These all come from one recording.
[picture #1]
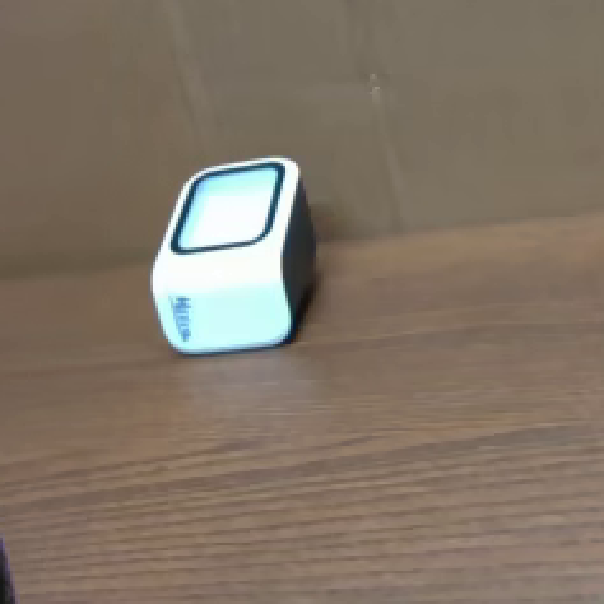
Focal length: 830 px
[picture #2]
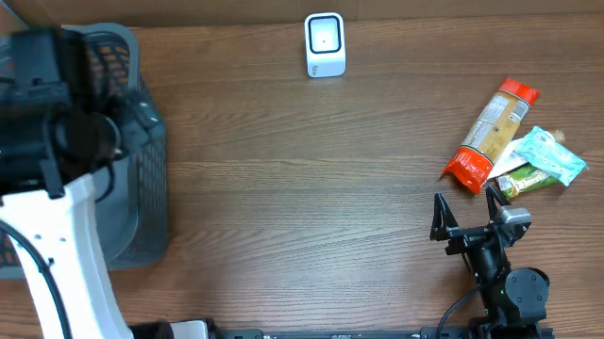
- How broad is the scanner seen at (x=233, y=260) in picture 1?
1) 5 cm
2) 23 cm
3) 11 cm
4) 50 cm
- 3
